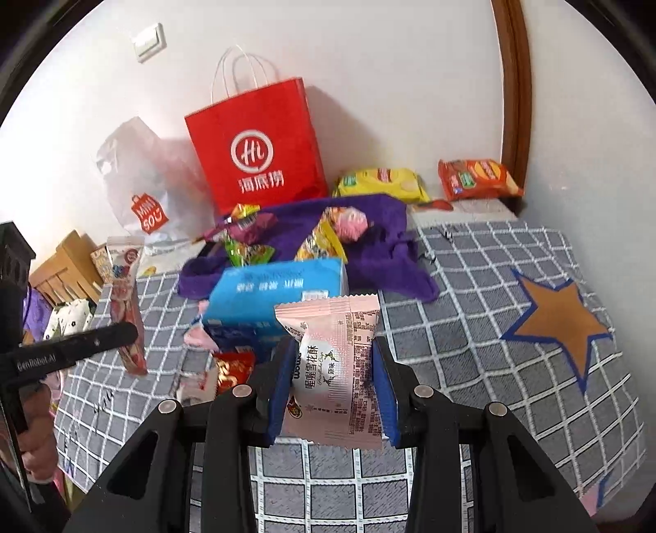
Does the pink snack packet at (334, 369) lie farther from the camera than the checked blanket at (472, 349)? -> No.
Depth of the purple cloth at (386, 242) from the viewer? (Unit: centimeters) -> 35 cm.
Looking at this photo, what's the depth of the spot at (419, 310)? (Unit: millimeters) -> 278 mm.
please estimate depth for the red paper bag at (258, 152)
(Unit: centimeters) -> 41 cm.
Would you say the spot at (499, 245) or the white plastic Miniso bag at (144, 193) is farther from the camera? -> The white plastic Miniso bag at (144, 193).
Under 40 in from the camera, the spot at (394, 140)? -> Yes.
